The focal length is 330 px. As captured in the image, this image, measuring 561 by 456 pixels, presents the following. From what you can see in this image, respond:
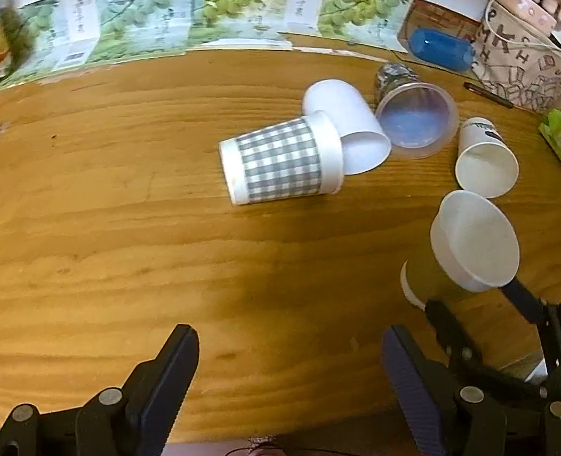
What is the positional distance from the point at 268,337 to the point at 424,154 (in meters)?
0.257

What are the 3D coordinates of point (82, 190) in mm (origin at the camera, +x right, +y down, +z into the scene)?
(-181, -37, 260)

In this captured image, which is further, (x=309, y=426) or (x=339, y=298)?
(x=339, y=298)

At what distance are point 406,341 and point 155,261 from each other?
7.67 inches

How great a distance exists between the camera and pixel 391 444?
0.790m

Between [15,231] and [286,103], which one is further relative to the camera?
[286,103]

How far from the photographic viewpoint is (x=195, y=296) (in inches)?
8.87

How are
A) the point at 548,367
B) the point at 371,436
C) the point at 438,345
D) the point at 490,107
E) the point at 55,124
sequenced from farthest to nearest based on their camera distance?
the point at 371,436, the point at 490,107, the point at 55,124, the point at 438,345, the point at 548,367

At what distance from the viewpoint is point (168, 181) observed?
0.276 m

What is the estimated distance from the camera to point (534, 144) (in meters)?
0.425

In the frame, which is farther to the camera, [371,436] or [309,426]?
[371,436]

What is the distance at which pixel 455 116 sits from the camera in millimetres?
285

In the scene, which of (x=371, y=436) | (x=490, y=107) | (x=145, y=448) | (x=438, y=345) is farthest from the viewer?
(x=371, y=436)

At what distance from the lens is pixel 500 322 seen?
244 millimetres

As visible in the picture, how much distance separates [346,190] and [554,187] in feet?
1.222

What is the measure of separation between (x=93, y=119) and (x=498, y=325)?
465 mm

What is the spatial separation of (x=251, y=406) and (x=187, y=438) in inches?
1.90

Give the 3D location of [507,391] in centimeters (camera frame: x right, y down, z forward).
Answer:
(13.0, 9.1, 13.6)

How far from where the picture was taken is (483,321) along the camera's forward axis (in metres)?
0.243

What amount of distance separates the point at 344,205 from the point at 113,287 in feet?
0.665

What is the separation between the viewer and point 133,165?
281 mm

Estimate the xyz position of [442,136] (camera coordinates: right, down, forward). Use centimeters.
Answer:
(17.2, -10.0, 31.1)

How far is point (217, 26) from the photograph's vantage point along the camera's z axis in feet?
1.462
